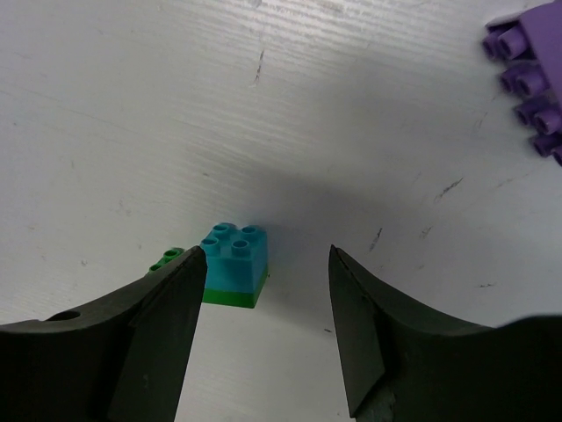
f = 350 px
- Slicing the image top to bottom at a point between the purple brick @ <530, 78> and the flat green brick @ <230, 297>, would the purple brick @ <530, 78> be in the right or left half?
- right
- If the image were rotated 180 degrees in its own plane, which side of the cyan brick @ <235, 252> would the purple brick @ <530, 78> be on, left or right?
- left
